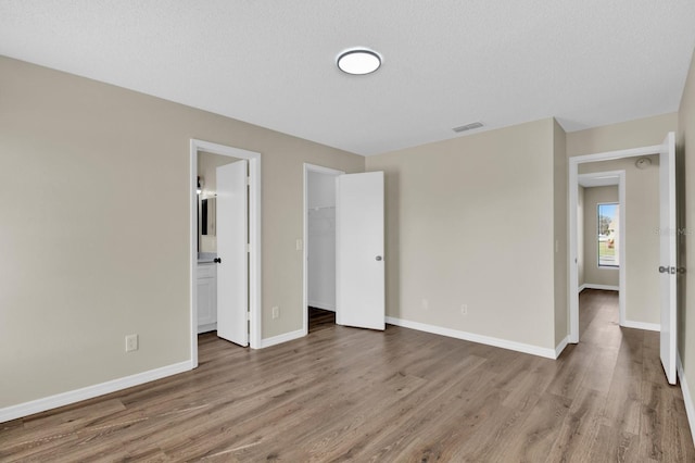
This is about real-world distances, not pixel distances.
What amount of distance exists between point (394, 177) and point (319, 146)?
3.75 ft

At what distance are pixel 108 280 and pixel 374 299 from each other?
296 centimetres

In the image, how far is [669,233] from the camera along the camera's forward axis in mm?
2836

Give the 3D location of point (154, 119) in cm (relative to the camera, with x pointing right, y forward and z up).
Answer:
(-165, 303, 96)

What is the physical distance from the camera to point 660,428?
2.26 meters

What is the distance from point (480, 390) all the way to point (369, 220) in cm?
248

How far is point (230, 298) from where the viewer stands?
13.4ft

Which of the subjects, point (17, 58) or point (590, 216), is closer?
point (17, 58)

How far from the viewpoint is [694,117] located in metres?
2.35

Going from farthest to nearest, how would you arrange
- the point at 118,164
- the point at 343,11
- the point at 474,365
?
1. the point at 474,365
2. the point at 118,164
3. the point at 343,11

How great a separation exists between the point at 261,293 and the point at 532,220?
2992mm

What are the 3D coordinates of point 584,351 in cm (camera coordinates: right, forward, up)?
(251, 373, -127)

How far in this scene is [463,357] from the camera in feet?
11.8

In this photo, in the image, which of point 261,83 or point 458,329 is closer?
point 261,83

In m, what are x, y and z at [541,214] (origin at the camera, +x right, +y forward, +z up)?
(1.99, 3.62, 0.17)

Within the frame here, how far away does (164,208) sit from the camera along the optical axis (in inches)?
121

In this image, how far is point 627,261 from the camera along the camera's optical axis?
4.83 metres

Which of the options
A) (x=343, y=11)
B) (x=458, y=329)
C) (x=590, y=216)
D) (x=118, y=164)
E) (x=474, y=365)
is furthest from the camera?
(x=590, y=216)

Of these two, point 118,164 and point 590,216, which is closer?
point 118,164

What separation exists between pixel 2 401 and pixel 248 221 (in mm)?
2321

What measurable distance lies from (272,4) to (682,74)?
294 centimetres

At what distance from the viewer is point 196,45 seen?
7.25ft

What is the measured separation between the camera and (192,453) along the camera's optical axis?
6.62 ft
